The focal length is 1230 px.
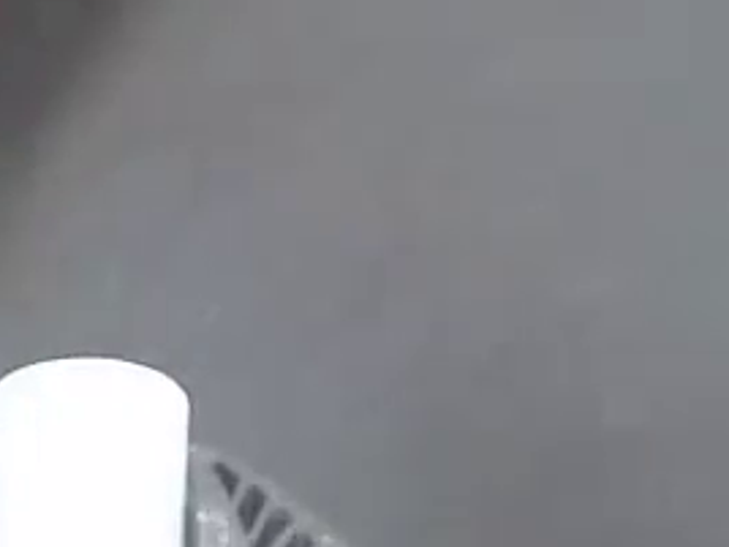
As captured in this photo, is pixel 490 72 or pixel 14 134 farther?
pixel 490 72

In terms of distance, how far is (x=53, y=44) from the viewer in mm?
276

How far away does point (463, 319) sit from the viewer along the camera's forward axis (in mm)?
298

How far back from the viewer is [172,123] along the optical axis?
283 millimetres

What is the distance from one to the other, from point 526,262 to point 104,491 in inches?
7.76

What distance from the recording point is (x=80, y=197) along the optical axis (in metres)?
0.273

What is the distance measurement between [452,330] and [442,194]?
0.106 ft

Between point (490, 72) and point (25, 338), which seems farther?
point (490, 72)

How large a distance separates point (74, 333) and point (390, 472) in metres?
0.079

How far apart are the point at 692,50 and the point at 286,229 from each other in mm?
114

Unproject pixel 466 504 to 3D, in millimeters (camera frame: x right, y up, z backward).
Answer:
(23, -54, -292)

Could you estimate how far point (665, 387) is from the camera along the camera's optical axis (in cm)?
31.2

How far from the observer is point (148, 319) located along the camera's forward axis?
274 mm

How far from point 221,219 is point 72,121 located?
0.134 feet

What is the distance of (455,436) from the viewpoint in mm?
293

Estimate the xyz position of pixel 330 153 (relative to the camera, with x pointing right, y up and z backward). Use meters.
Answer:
(-0.008, 0.028, -0.294)

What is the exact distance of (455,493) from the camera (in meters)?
0.291

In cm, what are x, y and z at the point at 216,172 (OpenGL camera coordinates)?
(-3.4, 2.3, -28.4)

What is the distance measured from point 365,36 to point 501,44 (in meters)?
0.034

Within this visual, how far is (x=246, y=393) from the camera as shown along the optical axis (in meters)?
0.279
